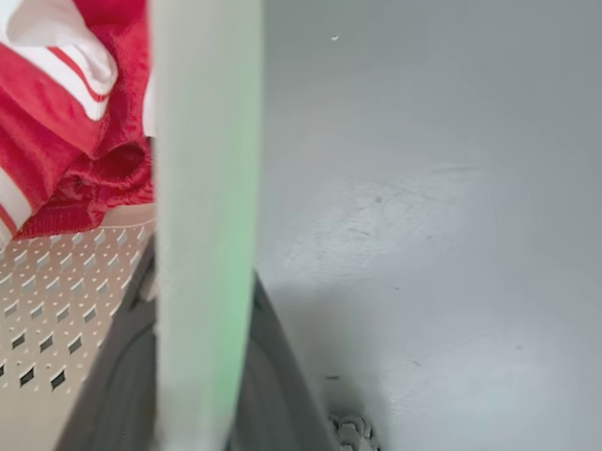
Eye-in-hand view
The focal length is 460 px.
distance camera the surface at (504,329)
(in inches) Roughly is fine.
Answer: 15 inches
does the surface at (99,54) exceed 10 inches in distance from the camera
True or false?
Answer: false
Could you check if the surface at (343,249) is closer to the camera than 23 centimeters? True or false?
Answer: false
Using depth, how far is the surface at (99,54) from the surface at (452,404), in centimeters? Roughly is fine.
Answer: 40 centimeters
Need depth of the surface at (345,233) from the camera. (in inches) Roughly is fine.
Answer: 14 inches
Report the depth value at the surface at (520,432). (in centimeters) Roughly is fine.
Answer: 44 centimeters
